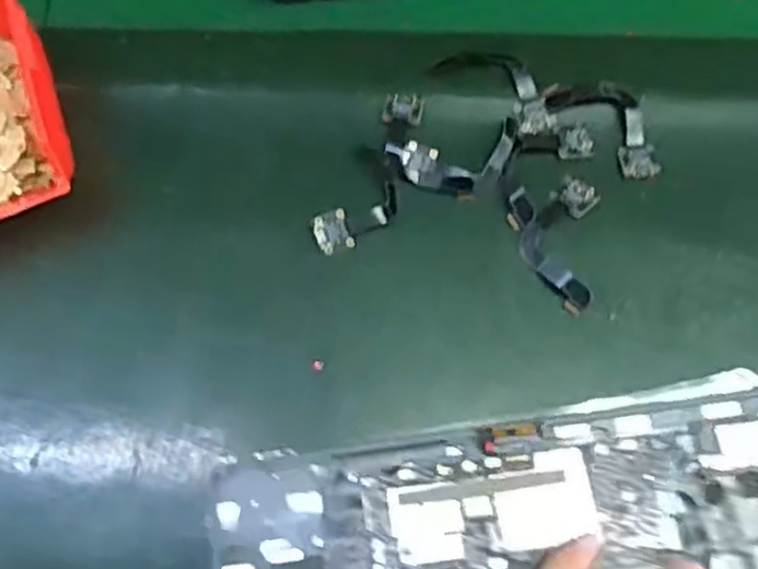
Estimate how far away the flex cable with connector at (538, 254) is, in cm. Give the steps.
Opposite edges: (569, 176), (570, 312)
Actual span ≈ 7.4 cm
Apparent span = √((570 - 569)² + (312 - 176)²) = 136 px
Focal length ≈ 760 px
Distance from the camera = focal length × actual span / apparent span = 760 × 7.4 / 136 = 41.4 cm
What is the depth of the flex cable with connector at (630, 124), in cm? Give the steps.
Opposite edges: (557, 86), (656, 176)
Actual span ≈ 7.5 cm
Apparent span = √((656 - 557)² + (176 - 86)²) = 134 px
Distance from the camera = focal length × actual span / apparent span = 760 × 7.5 / 134 = 42.5 cm
